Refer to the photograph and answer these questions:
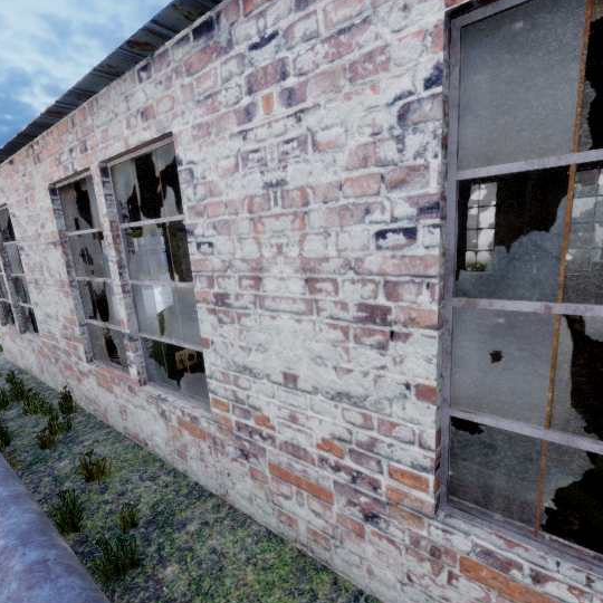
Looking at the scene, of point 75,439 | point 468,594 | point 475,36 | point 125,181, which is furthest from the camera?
point 125,181

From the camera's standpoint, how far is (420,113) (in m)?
2.15

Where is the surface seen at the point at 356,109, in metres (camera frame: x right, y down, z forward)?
(0.35, -1.22, 2.37)

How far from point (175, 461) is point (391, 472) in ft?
11.4

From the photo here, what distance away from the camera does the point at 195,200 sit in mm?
3525

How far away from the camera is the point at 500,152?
6.93 m

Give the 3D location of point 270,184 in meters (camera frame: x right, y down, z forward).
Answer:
(-0.26, -0.94, 2.92)

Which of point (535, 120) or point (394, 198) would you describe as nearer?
point (394, 198)

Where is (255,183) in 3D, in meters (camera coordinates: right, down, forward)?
(-0.40, -0.98, 3.01)

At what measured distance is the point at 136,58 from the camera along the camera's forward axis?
11.7 feet

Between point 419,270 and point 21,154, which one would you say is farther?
point 21,154

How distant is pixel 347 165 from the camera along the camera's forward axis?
2482mm

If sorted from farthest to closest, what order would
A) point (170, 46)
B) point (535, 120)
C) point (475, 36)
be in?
point (535, 120), point (170, 46), point (475, 36)

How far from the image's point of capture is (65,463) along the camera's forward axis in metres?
5.23

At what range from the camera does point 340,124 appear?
2.46 meters

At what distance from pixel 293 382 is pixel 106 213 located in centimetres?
353

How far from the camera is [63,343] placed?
6.99 metres

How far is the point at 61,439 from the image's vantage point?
5.92 m

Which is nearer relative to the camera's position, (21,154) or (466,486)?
(466,486)

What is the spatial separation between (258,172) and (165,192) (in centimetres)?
594

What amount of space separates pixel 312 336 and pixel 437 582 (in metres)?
2.08

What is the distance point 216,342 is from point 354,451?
70.8 inches

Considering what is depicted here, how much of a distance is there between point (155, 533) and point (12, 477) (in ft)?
5.33
